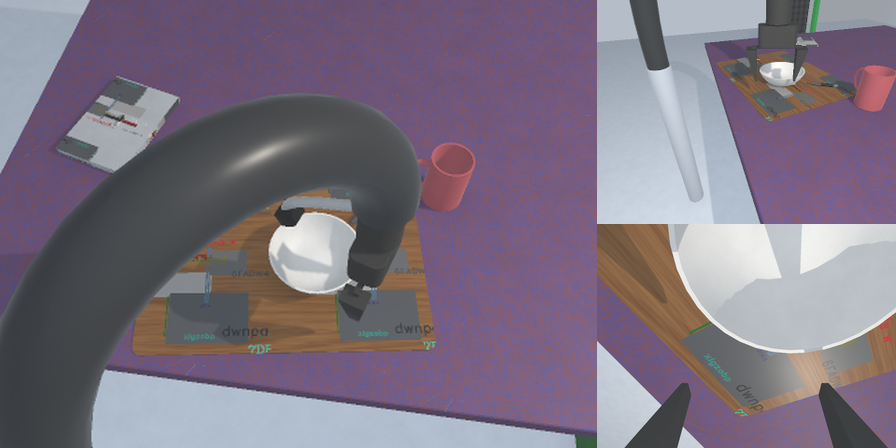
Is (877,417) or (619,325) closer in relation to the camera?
(619,325)

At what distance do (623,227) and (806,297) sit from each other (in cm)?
13.9

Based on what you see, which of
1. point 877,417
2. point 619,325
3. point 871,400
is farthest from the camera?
point 877,417

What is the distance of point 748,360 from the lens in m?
0.204

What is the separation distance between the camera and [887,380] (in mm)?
219

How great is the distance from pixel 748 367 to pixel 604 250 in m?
0.158

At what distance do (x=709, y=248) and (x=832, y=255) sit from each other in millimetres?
86

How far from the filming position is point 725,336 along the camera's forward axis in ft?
0.614

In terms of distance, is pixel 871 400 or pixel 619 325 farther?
pixel 871 400

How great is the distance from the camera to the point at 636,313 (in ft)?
0.572

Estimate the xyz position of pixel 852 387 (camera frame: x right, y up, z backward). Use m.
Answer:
(0.123, -0.060, -0.227)

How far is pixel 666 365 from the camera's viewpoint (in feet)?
0.699

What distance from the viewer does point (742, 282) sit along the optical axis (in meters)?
0.145

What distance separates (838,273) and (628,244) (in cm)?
15.4

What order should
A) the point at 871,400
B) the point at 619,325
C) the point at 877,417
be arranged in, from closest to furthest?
the point at 619,325
the point at 871,400
the point at 877,417

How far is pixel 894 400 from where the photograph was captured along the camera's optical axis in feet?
0.785

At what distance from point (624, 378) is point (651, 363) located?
1470 mm

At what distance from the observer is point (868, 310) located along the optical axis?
0.132 metres

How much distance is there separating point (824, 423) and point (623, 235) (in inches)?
12.02

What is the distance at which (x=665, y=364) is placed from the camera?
0.212 meters

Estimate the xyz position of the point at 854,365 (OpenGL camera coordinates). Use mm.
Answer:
(113, -31, -204)

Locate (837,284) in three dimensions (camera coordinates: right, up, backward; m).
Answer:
(0.068, 0.038, -0.144)
